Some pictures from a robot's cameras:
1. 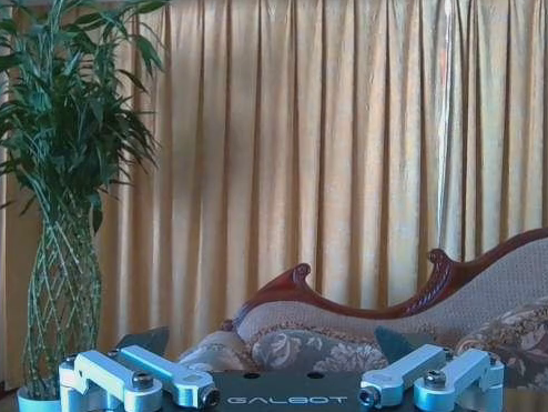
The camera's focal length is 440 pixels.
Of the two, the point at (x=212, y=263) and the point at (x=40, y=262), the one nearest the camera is the point at (x=40, y=262).
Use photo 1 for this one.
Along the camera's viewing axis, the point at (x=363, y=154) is 2.42m out.
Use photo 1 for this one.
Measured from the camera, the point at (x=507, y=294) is 1.73m away.
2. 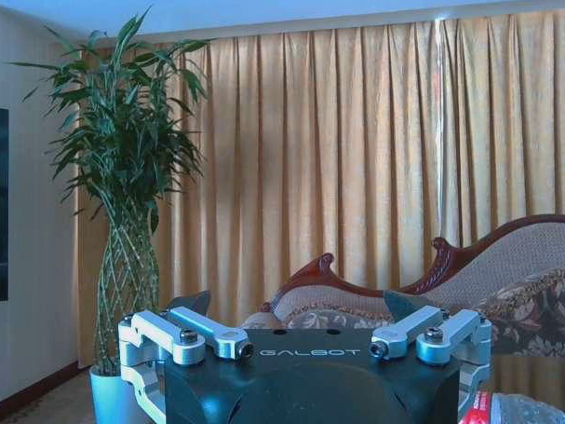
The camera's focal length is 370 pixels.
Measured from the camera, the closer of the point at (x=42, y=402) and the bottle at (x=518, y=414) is the bottle at (x=518, y=414).
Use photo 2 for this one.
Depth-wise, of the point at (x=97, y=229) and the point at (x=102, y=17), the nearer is the point at (x=102, y=17).
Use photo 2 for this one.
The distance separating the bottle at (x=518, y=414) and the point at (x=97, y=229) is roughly 2.75m.
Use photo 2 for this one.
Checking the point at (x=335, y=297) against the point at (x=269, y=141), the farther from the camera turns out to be the point at (x=269, y=141).
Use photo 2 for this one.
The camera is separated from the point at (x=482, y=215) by 2.33m.
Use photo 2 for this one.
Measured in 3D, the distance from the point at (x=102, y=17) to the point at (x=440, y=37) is 2.09m.
